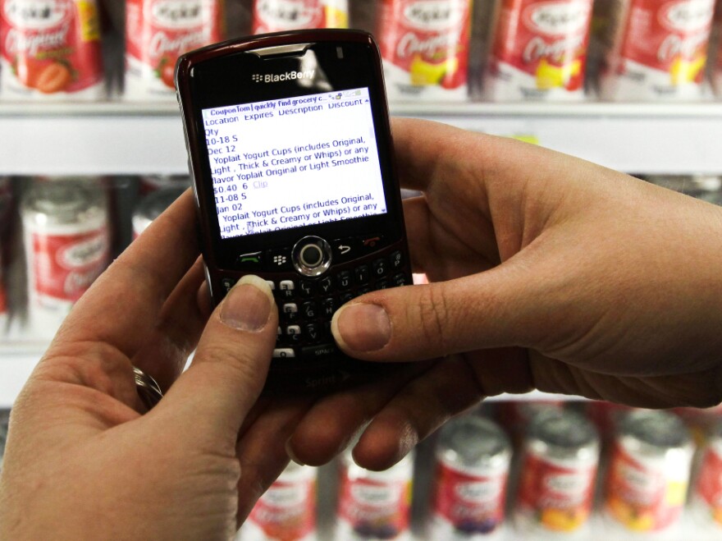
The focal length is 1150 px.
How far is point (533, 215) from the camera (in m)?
0.357
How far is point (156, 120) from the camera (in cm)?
41.2
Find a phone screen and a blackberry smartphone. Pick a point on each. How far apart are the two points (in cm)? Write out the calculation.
Phone screen: at (293, 162), depth ≈ 36.8 cm
Blackberry smartphone: at (296, 185), depth ≈ 36.9 cm
Offset in the image plane ≈ 0.7 cm
Depth offset = 36.9 − 36.8 = 0.1 cm
Straight-line distance = √(offset in the image plane² + depth offset²) = √(0.7² + 0.1²) = 0.7 cm
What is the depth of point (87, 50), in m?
0.428
